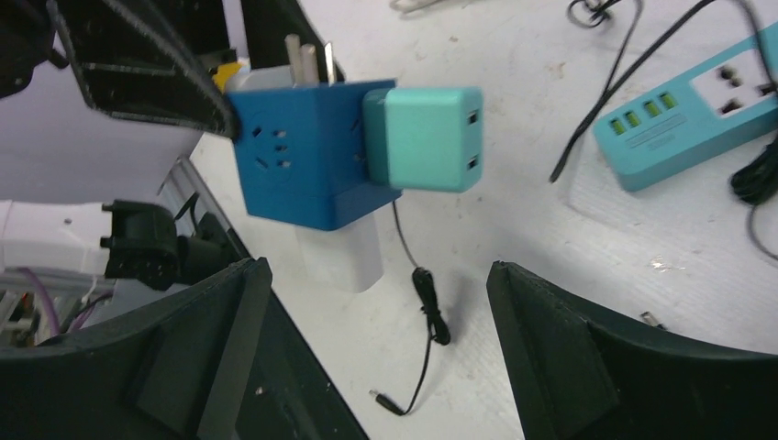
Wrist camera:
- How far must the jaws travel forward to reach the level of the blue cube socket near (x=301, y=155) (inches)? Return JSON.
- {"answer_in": 1.6}
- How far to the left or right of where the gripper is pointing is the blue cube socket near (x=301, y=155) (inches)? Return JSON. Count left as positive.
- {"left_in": 1.2}
